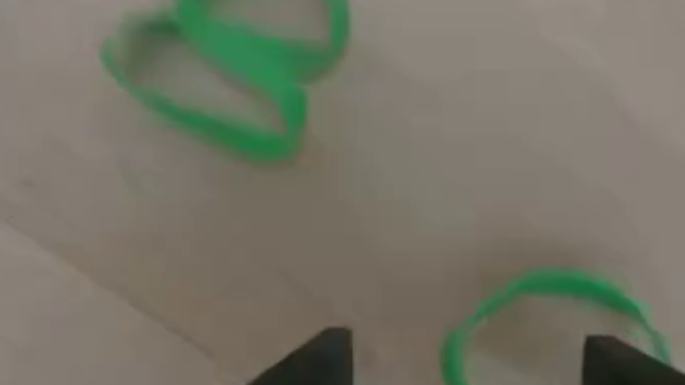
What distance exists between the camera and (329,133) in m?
0.134

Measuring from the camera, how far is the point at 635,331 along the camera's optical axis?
0.137m

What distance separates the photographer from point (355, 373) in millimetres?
136

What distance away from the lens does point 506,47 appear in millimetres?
135

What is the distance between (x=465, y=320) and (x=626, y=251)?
39 mm

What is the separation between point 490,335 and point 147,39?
0.297ft

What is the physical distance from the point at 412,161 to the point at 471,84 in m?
0.020

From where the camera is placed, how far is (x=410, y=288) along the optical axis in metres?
0.136

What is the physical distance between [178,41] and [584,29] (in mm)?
82

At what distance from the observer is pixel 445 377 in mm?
136

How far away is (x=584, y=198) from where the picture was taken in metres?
0.136

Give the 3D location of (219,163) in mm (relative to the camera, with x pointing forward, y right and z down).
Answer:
(133, -24, -5)

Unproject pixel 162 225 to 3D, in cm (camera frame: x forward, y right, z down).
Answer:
(13.3, -3.5, 0.7)

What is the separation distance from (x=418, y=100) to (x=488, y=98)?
0.014 m

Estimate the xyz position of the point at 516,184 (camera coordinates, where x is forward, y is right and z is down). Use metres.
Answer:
(0.136, 0.037, -0.002)

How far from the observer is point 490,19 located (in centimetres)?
13.4

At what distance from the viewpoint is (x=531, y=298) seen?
137 mm
